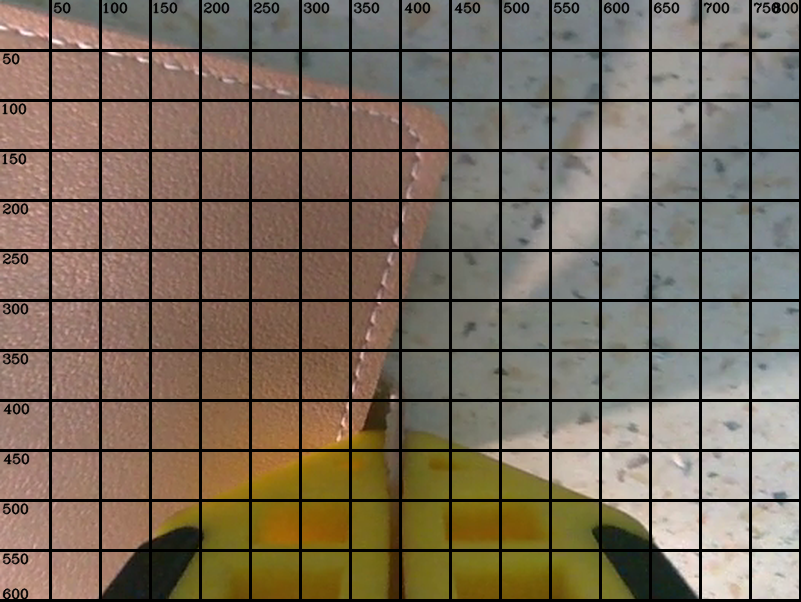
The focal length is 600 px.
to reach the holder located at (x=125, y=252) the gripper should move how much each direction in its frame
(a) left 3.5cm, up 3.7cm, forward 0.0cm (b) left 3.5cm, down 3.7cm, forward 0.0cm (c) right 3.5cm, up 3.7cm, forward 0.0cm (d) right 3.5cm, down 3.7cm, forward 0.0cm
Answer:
(a) left 3.5cm, up 3.7cm, forward 0.0cm
